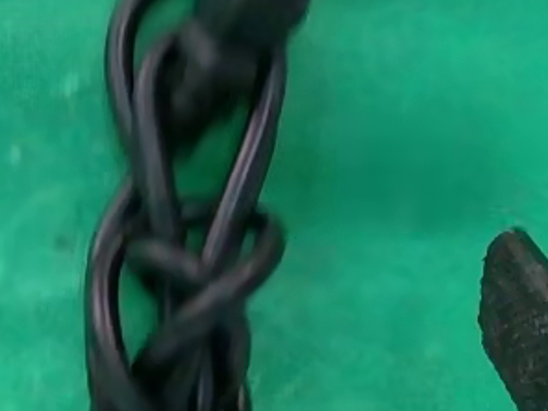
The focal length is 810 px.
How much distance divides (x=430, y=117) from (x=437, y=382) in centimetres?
6.6

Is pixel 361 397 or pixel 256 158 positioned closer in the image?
pixel 256 158

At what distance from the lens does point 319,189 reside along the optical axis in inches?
7.80

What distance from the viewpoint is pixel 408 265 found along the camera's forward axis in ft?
0.668

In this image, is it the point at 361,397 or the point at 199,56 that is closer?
the point at 199,56

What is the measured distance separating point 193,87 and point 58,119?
3.9 centimetres

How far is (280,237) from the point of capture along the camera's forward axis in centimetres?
17.5

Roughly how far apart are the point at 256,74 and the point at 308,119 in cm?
3.0

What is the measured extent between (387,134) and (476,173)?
0.024m

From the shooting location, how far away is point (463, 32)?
198 mm

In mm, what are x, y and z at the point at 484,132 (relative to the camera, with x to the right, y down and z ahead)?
(50, -18, 201)

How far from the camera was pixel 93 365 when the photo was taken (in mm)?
171

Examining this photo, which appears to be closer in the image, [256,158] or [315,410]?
[256,158]

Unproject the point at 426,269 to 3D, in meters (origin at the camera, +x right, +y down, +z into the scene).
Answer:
(0.037, 0.016, 0.204)

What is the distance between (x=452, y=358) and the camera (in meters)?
0.208

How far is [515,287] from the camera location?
14.8 centimetres

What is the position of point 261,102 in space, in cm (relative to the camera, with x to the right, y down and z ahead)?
(-0.3, -2.1, 16.8)

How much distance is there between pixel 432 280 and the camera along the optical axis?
0.205 metres

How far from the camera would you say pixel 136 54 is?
18.4 cm

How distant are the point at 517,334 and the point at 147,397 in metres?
0.076

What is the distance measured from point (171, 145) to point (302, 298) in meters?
0.053
